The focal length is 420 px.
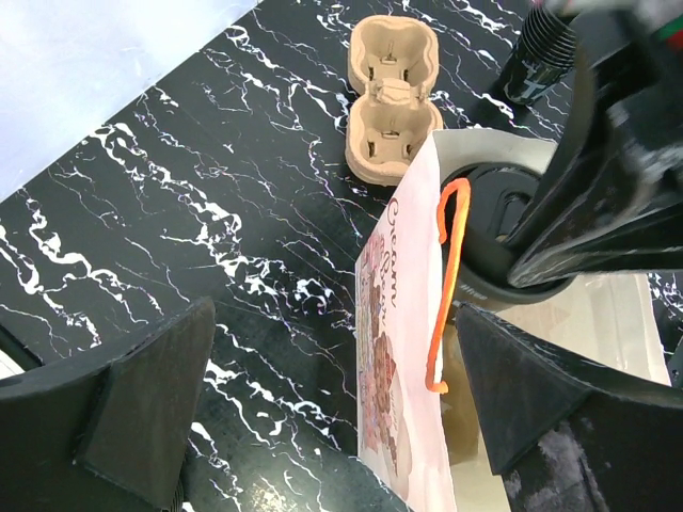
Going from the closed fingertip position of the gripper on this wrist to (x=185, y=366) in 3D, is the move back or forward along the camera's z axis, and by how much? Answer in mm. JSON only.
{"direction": "back", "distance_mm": 31}

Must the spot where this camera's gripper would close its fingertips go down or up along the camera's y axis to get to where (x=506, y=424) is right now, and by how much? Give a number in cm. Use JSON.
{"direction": "down", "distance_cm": 2.3}

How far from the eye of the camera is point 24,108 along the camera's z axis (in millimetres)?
410

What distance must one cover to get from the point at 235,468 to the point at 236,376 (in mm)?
91

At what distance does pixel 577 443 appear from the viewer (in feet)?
0.24

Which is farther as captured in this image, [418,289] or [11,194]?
[11,194]

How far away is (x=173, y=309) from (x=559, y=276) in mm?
387

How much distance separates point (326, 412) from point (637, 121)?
0.40 m

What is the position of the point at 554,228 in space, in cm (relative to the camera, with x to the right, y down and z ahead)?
(8.6, -1.3, 16.7)

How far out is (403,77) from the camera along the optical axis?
0.53 metres

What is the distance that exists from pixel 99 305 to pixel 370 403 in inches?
12.12

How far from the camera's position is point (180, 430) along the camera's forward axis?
11.7cm

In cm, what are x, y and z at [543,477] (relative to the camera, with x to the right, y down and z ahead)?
(4.2, 4.6, 8.7)

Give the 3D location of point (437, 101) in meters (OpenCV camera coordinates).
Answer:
(0.127, -0.213, 0.559)

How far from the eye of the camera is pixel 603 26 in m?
0.11

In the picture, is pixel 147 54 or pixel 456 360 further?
pixel 147 54

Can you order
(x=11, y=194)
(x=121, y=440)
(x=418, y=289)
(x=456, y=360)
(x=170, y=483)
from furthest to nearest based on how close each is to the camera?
(x=11, y=194)
(x=456, y=360)
(x=418, y=289)
(x=170, y=483)
(x=121, y=440)

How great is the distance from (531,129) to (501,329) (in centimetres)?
53.6

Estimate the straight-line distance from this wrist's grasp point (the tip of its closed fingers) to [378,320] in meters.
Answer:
0.18

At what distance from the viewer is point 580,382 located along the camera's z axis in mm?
79

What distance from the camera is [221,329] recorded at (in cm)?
45.1

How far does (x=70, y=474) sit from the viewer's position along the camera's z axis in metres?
0.07

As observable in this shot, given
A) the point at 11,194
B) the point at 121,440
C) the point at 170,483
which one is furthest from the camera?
the point at 11,194

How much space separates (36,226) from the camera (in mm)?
460

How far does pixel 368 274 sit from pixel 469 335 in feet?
0.81

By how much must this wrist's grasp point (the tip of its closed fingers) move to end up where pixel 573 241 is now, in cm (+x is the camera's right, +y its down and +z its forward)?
(9.0, -2.6, 0.8)
